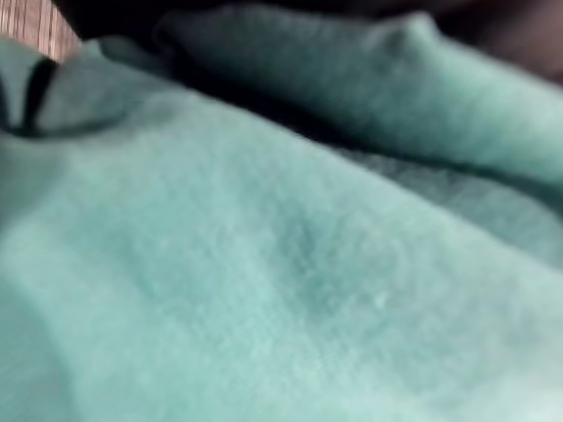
The photo places the surface at x=24, y=78 at a depth of 2.8 inches.
The camera is separated from the surface at x=288, y=72 by 2.5 inches.
The distance between the lens and the surface at x=433, y=262 is 2.1 inches.
The surface at x=506, y=83 lies at roughly 2.1 inches from the camera.
The photo places the surface at x=391, y=34 at a depth of 2.2 inches.
The surface at x=391, y=34 lies at a distance from the surface at x=288, y=72 of about 0.8 inches.
From the surface at x=24, y=78 to the surface at x=381, y=25 it is 3.1 inches.
